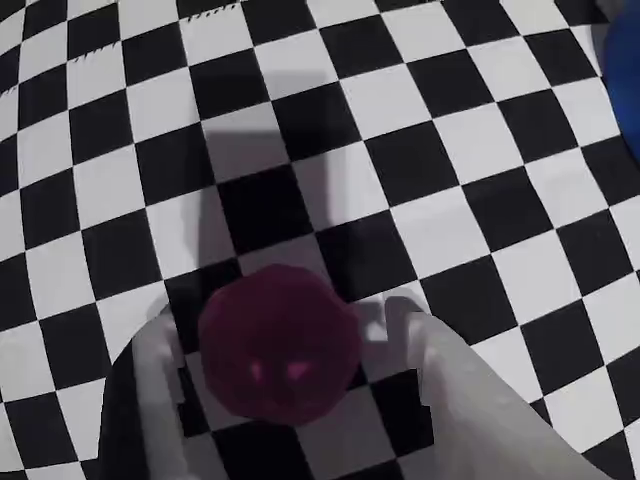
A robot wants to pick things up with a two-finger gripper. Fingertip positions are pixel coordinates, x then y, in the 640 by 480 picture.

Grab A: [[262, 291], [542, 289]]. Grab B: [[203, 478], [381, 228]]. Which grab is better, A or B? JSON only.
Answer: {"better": "B", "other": "finger_hits_object"}

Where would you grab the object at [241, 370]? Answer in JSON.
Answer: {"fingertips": [[201, 435], [370, 266]]}

